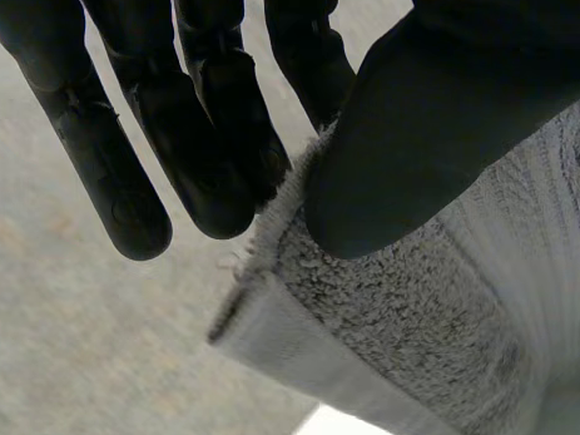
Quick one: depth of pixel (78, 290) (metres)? about 0.598 metres
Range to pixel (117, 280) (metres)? about 0.612 metres
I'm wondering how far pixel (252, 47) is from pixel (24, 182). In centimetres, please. about 35.7 centimetres
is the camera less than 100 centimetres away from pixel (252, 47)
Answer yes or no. yes
